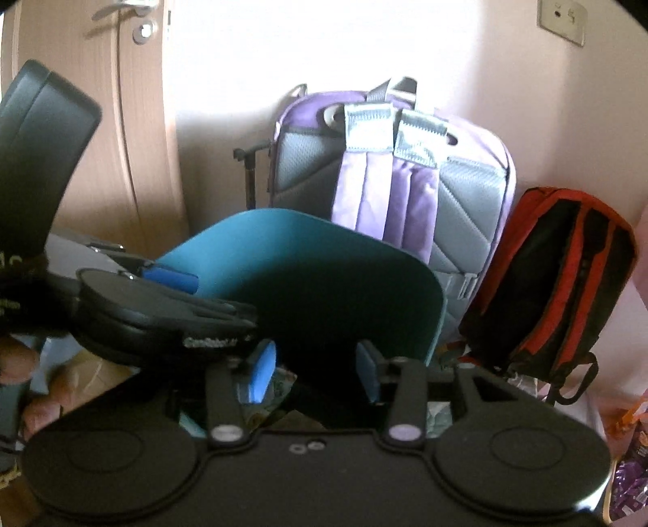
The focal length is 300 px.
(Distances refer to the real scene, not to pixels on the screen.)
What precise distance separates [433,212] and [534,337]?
30.9cm

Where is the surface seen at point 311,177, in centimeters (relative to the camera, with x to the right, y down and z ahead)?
(-1.1, -11.3, 33.1)

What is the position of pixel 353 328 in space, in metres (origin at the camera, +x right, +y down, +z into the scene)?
(0.037, 0.060, 0.342)

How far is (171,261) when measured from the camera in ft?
0.786

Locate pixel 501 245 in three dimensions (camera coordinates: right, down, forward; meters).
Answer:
(0.293, -0.050, 0.424)

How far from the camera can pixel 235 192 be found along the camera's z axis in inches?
25.24

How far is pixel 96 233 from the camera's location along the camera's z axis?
691mm

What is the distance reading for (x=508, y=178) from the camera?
0.269 meters

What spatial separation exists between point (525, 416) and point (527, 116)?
1.583ft

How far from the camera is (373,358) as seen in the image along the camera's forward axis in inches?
4.16

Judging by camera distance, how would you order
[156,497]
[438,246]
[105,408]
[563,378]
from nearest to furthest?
[156,497] → [105,408] → [438,246] → [563,378]

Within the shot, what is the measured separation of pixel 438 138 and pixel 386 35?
10.25 inches

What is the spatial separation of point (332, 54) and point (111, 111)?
48.1 centimetres

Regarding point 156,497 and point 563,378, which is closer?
point 156,497

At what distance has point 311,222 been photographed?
0.994ft

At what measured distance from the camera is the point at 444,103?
0.387 m

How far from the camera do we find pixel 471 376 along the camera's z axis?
0.258ft

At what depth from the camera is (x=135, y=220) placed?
2.111 ft

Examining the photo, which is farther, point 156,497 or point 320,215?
point 320,215

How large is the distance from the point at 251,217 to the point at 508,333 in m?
0.437

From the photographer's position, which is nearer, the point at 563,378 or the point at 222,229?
the point at 222,229

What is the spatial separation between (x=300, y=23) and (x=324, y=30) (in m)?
0.048

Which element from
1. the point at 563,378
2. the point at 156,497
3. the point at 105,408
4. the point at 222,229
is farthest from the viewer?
the point at 563,378
